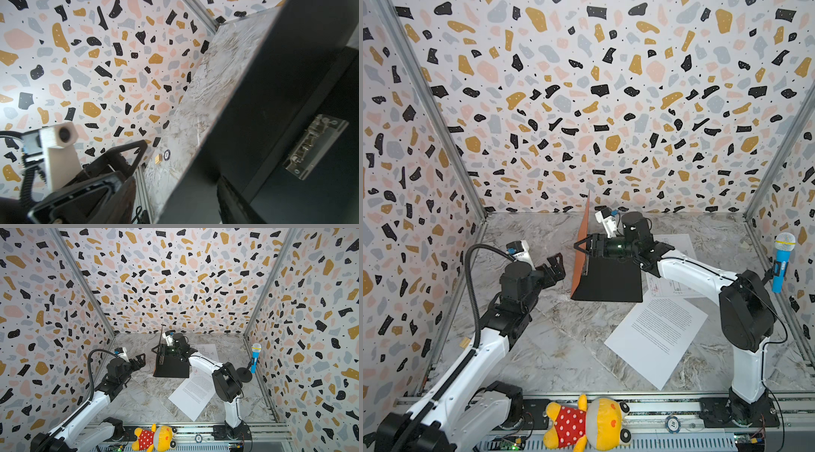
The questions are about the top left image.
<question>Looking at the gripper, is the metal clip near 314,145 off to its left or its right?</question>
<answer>Right.</answer>
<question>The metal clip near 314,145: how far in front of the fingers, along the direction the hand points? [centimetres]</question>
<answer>It's 8.3 cm.</answer>
